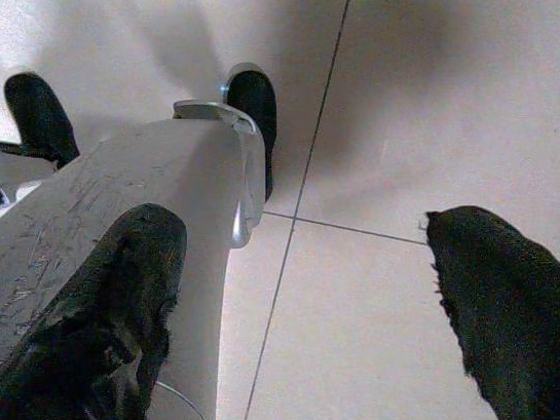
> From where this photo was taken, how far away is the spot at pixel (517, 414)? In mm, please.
68 millimeters
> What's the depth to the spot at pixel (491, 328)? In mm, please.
75 millimeters
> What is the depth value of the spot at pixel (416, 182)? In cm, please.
58.8 centimeters
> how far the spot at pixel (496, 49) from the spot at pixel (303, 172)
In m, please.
0.293 meters
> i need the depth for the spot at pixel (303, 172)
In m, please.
0.588 meters
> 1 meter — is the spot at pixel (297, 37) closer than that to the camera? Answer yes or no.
Yes
